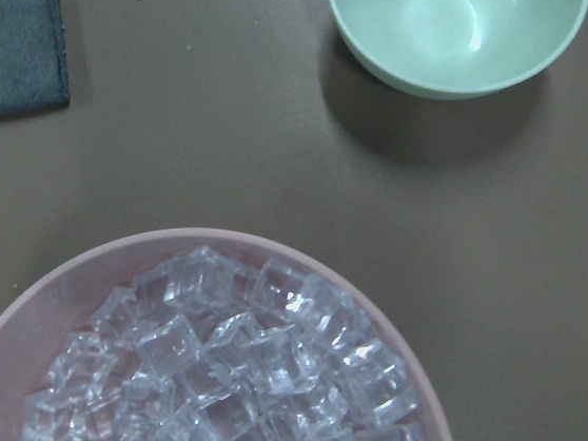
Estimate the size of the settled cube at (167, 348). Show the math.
Actual size ~ 2.7 cm
Endpoints: (145, 363), (194, 332)
Size in the image = sqrt((194 - 145)**2 + (363 - 332)**2) = 58 px
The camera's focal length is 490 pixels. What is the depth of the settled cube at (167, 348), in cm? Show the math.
Distance from the camera = focal length * actual size / size in the image = 490 * 2.7 / 58 = 22.8 cm
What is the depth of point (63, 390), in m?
0.218
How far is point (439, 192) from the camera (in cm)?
28.8
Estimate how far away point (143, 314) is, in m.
0.216
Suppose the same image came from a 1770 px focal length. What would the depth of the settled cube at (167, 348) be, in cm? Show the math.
Distance from the camera = focal length * actual size / size in the image = 1770 * 2.7 / 58 = 82.4 cm
